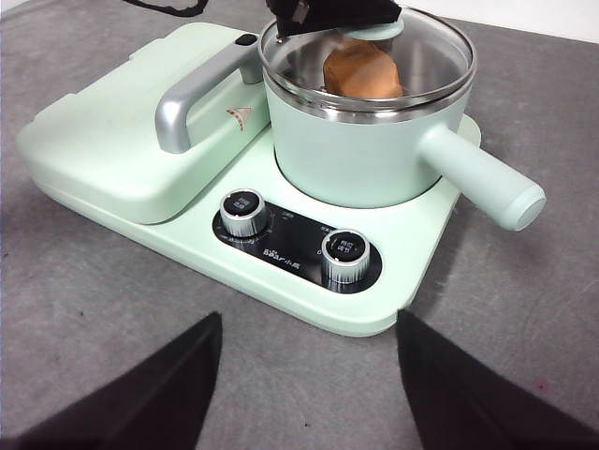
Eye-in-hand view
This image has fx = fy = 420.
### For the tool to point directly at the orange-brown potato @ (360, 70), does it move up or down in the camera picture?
up

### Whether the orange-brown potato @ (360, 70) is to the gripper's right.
yes

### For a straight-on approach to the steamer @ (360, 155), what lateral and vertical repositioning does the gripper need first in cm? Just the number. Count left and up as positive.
-3.6, 1.1

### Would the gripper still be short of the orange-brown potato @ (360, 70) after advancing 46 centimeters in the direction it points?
no

